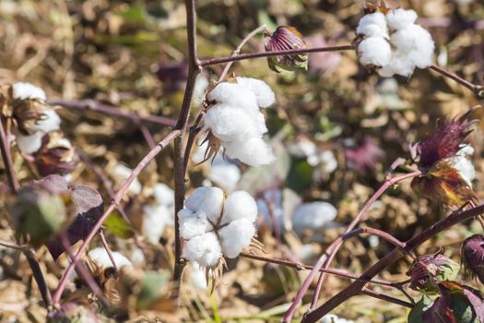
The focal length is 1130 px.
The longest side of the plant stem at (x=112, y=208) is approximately 17.8 centimetres.
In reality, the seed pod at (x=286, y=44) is 3.7 centimetres wide.
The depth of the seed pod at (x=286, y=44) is 102.8 centimetres.
